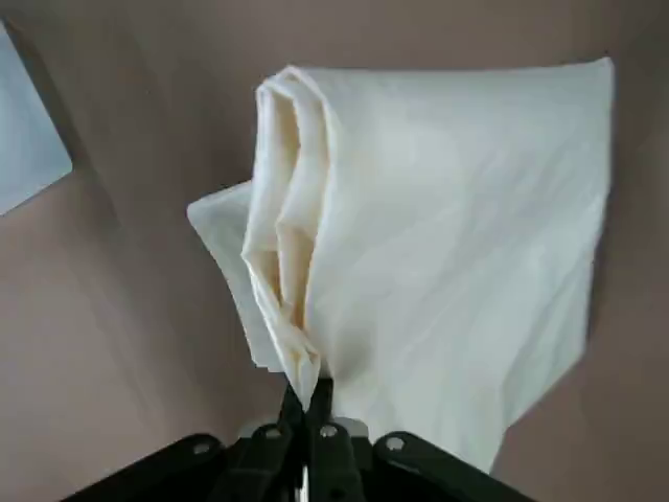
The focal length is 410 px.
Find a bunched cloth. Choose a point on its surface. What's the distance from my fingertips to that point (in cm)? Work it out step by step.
Where the fingertips would meet: pixel (313, 394), depth: about 15.6 cm
Bunched cloth: pixel (439, 231), depth: about 19.2 cm
Ahead = object depth - fingertip depth = 19.2 - 15.6 = 3.6 cm
Right of the fingertips: about 5.8 cm
Down from the fingertips: about -6.5 cm
Distance = sqrt(ahead^2 + right^2 + down^2) = sqrt(3.6^2 + 5.8^2 + (-6.5)^2) = 9.4 cm
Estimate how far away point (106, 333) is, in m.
0.628
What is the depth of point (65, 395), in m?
0.726
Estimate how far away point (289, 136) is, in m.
0.152
